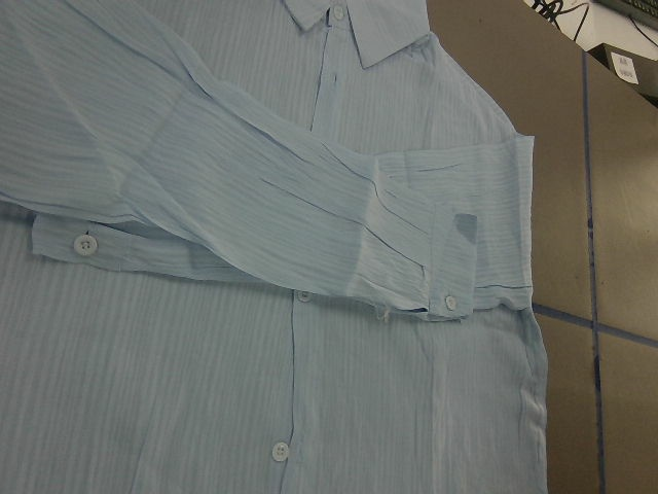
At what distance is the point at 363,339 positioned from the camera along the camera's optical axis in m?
0.382

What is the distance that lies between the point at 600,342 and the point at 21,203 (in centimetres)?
60.1

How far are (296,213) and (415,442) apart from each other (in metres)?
0.209

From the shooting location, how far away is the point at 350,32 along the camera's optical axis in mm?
440

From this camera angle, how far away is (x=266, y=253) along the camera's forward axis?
1.137ft

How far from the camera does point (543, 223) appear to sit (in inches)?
21.86

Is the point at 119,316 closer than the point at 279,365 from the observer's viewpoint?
Yes

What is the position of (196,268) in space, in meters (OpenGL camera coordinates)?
(-0.087, -0.012, -0.315)

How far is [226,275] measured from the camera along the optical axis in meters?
0.328

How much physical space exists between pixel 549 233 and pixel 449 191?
16.6cm

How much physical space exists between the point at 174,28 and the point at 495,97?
0.366 m

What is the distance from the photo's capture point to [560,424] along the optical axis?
1.647ft

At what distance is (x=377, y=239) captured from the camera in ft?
1.343

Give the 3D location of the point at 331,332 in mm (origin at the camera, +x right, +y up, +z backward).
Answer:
(2, -63, -366)

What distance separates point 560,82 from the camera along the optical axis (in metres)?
0.639

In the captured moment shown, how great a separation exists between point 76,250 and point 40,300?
0.109 ft

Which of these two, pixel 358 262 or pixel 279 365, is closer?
pixel 279 365

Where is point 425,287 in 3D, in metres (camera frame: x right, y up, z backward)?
(0.085, -0.034, -0.427)

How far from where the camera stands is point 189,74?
1.130 ft

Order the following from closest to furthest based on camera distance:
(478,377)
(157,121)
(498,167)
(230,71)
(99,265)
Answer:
1. (99,265)
2. (157,121)
3. (230,71)
4. (478,377)
5. (498,167)

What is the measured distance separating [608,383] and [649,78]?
2.019 feet

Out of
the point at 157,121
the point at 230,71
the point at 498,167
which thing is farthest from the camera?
the point at 498,167
